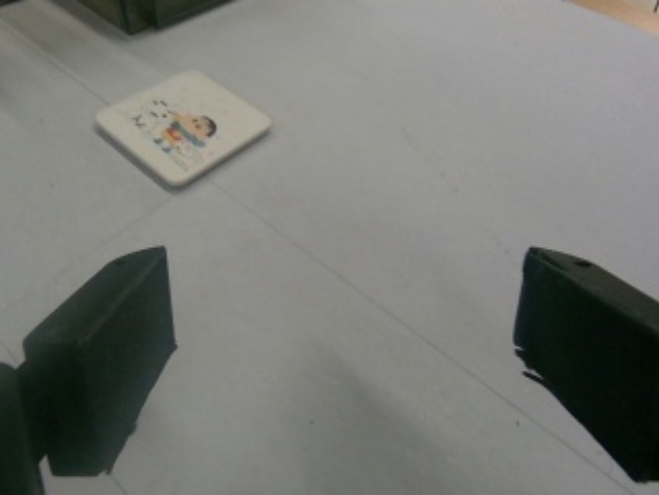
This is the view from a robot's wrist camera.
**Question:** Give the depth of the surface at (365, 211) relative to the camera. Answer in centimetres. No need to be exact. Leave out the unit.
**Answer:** 19

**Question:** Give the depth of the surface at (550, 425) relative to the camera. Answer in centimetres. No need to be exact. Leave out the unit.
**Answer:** 14

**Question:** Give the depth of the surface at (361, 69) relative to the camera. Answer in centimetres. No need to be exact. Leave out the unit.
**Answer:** 24

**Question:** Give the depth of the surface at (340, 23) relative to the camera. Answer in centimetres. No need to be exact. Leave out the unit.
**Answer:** 27

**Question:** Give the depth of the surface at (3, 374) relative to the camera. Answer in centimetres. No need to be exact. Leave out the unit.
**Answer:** 6

